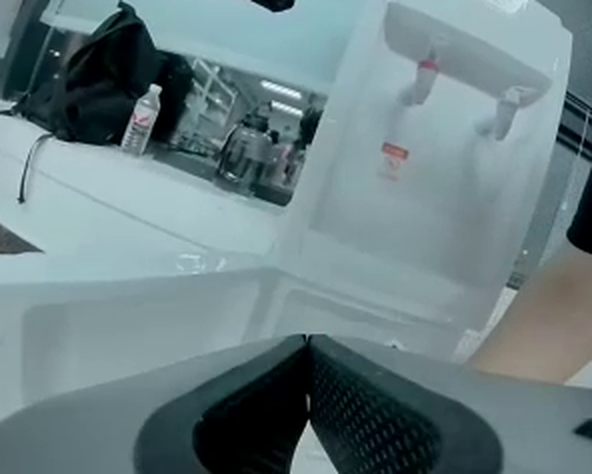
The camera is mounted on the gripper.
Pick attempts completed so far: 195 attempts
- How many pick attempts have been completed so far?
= 195 attempts
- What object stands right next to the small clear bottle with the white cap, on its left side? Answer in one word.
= Backpack
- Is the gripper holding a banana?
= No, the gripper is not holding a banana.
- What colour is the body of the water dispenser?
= White
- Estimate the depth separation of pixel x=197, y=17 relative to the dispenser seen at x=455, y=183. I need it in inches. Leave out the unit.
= 23.1
